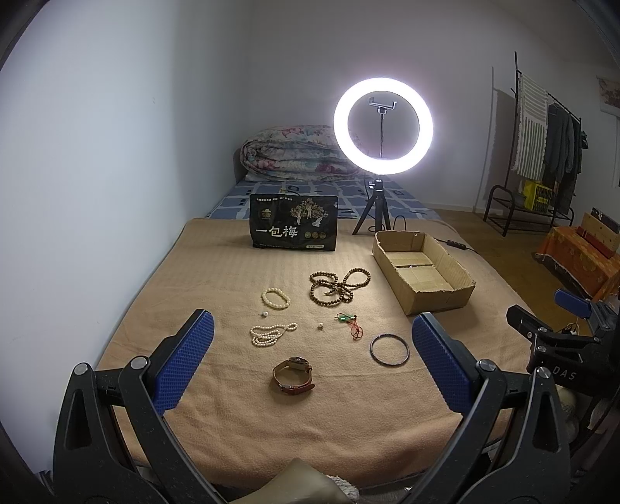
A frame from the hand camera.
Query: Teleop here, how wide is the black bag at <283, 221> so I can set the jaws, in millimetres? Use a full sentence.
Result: The black bag at <283, 221> has a width of 144 mm.
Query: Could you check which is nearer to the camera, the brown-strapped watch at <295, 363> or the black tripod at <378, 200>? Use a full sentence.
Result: Between the brown-strapped watch at <295, 363> and the black tripod at <378, 200>, the one closer to the camera is the brown-strapped watch.
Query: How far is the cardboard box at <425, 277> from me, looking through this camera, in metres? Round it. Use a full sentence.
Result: The cardboard box at <425, 277> lies at roughly 0.54 m from the camera.
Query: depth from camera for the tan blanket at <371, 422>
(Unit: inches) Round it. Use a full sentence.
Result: In camera coordinates, the tan blanket at <371, 422> has a depth of 10 in.
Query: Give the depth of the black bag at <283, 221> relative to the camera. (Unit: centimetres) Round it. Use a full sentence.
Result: The black bag at <283, 221> sits 64 cm from the camera.
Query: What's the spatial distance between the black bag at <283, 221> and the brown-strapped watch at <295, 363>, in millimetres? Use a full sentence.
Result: distance from the black bag at <283, 221> to the brown-strapped watch at <295, 363> is roughly 392 mm
